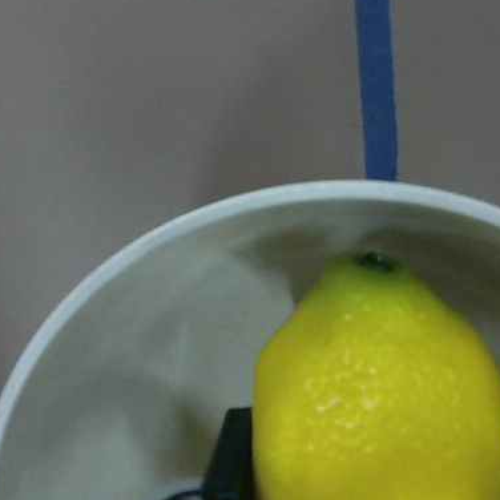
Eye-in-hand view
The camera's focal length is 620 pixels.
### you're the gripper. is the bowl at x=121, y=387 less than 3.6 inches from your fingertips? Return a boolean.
true

